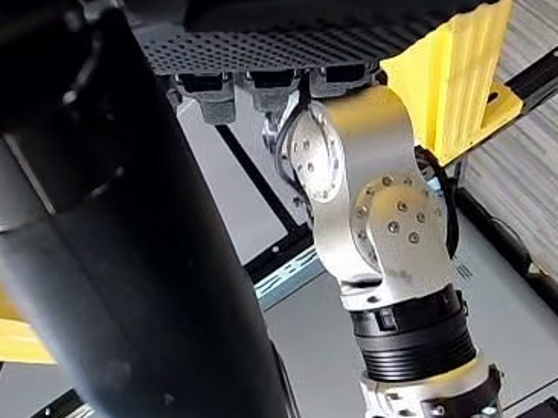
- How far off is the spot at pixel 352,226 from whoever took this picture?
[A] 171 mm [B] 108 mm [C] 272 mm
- C
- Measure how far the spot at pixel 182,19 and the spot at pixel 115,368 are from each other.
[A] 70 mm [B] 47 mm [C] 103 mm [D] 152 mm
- B
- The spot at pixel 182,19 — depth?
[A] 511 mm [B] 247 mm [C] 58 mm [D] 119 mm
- C
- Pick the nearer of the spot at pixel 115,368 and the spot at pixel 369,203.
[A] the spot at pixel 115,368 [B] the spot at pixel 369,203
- A
